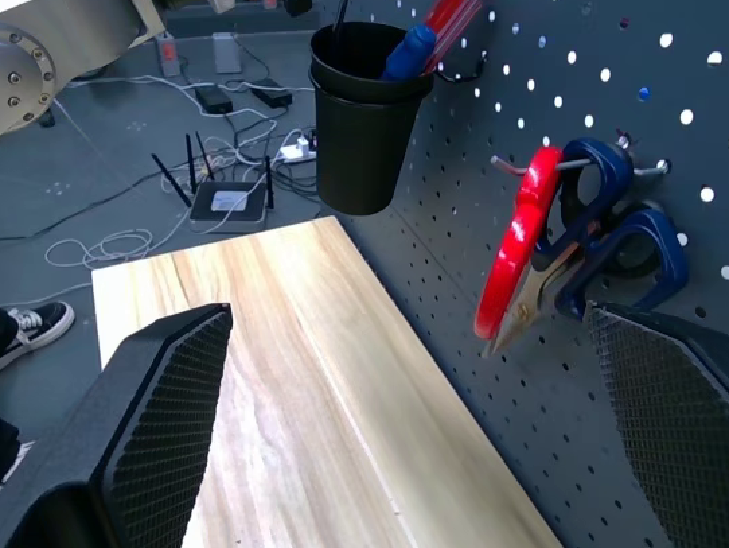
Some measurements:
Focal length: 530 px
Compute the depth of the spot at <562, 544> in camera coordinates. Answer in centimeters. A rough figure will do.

37 cm.

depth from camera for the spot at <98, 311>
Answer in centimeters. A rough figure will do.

The camera is 54 cm from the spot at <98, 311>.

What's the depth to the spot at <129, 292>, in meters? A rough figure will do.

Somewhere near 0.57 m.

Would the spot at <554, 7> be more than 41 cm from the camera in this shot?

No.

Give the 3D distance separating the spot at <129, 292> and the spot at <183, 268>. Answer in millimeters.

Around 63 mm.

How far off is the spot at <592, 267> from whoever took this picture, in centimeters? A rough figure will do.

24 cm.

